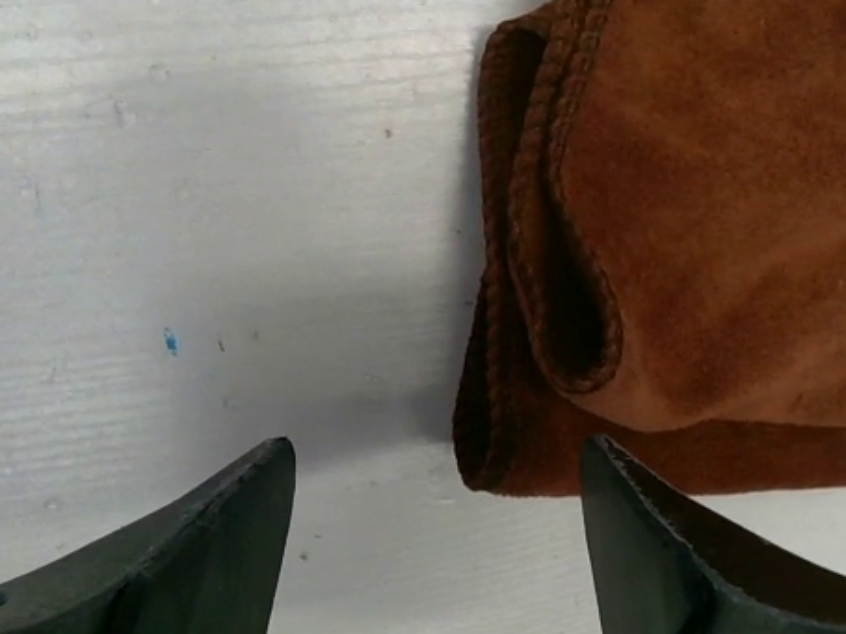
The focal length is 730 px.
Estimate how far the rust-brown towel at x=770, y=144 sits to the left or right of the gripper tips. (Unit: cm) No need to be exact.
8 centimetres right
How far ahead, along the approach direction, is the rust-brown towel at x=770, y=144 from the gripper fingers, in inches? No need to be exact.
3 inches
